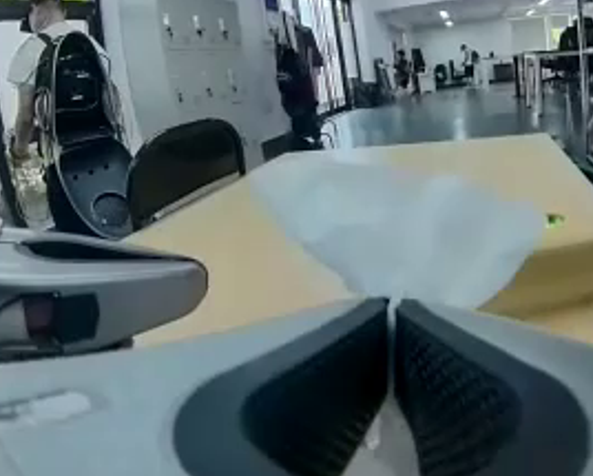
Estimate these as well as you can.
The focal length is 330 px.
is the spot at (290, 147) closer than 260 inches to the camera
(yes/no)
yes
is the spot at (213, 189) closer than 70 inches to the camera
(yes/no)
yes
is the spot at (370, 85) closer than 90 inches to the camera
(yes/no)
no
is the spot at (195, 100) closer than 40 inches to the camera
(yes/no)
no
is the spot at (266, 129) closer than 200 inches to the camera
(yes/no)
yes
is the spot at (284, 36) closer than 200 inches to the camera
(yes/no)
yes
